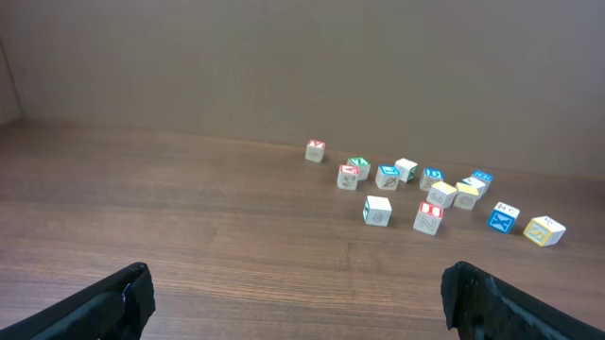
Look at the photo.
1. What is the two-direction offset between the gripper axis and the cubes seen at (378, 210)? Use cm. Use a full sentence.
The sideways and vertical offset from the gripper's axis to the cubes seen at (378, 210) is 10.1 cm to the right and 15.7 cm down.
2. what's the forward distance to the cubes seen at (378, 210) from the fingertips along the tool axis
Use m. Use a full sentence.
Depth-wise, along the approach, the cubes seen at (378, 210) lies in front of the fingers by 0.277 m.
